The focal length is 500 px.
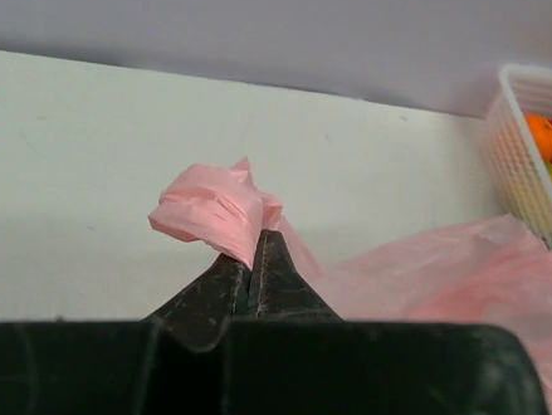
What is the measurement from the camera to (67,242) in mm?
439

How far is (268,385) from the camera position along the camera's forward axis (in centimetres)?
3.3

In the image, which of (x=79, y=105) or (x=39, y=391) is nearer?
(x=39, y=391)

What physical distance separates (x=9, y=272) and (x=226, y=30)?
32.4cm

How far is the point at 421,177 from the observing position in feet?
2.04

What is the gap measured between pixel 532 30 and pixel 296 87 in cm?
29.6

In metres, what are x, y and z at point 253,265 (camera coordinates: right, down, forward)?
(-0.005, 0.013, 0.116)

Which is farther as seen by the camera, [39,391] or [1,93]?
[1,93]

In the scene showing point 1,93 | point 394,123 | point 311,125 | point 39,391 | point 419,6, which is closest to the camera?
point 39,391

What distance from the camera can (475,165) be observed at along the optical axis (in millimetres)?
667

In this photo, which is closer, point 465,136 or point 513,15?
point 513,15

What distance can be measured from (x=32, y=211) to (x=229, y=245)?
383 millimetres

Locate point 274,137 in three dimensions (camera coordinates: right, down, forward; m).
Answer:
(-0.001, -0.082, 0.574)

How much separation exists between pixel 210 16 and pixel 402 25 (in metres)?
0.22

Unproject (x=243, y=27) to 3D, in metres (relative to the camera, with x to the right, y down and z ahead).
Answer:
(-0.036, -0.198, 0.534)

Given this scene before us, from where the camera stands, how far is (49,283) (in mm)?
418

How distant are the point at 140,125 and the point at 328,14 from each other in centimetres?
23.7

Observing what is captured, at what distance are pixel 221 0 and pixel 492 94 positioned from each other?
1.343 feet

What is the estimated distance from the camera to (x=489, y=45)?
0.60 metres

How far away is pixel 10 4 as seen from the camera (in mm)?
472

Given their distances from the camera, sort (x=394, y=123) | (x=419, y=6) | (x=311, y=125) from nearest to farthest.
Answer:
(x=419, y=6) < (x=311, y=125) < (x=394, y=123)

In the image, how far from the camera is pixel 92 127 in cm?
50.1

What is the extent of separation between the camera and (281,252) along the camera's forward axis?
0.12 metres
